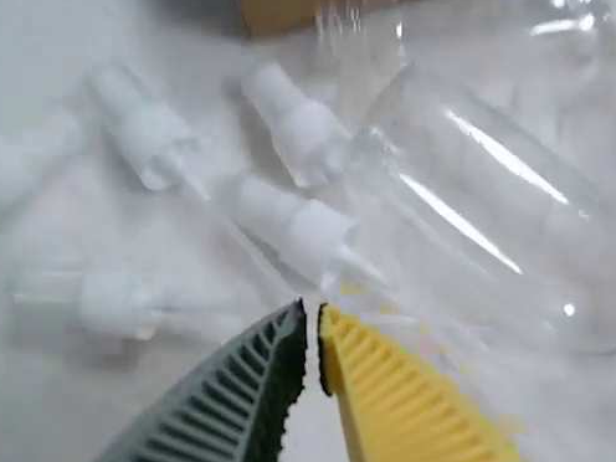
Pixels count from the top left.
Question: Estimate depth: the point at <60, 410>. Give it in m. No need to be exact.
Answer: around 0.18 m

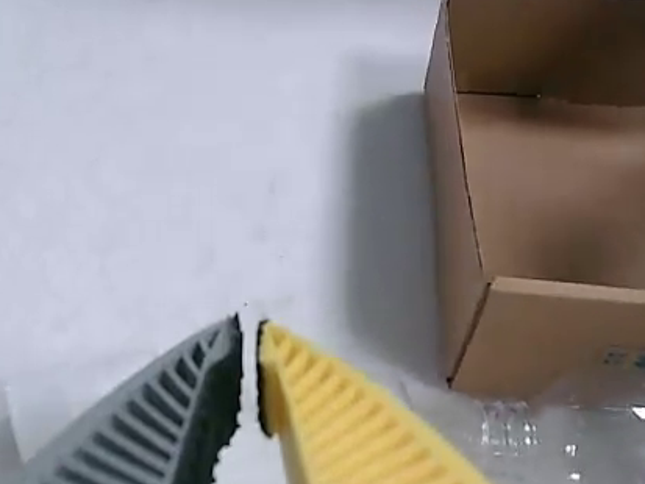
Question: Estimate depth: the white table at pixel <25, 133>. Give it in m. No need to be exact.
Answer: around 0.33 m

